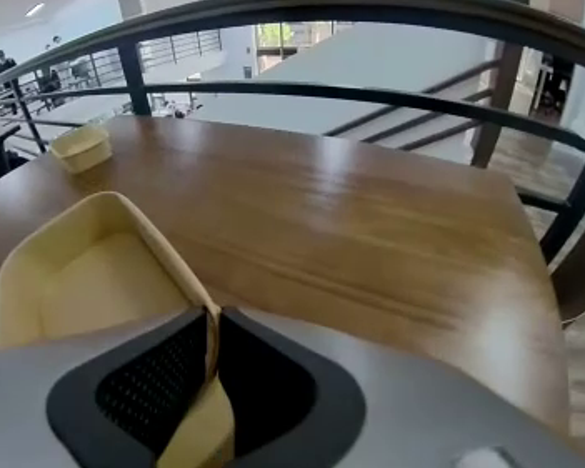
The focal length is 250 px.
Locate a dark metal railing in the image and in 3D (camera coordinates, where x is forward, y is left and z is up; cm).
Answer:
[387, 10], at (39.6, -22.3, 42.7)

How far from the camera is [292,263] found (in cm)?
26.6

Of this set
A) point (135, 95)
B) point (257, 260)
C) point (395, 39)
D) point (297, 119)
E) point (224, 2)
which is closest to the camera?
point (257, 260)

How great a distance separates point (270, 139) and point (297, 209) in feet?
0.661

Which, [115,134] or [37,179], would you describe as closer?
[37,179]

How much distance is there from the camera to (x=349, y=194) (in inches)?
13.58

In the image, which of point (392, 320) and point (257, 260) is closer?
point (392, 320)

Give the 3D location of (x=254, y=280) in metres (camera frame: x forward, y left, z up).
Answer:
(0.249, 0.036, -0.046)

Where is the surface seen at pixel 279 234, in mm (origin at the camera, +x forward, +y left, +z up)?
(292, 15, 0)

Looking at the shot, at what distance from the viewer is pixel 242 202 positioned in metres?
0.328

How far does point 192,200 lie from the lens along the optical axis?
32.8cm

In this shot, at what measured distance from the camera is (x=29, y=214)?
28.2 centimetres

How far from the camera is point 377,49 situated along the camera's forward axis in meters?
1.574

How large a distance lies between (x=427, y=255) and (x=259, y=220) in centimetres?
19.4

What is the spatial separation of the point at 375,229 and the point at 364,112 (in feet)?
6.272

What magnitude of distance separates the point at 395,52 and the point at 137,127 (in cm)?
185.7

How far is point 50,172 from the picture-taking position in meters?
0.372

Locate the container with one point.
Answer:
(85,145)

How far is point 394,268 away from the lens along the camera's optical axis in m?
0.266
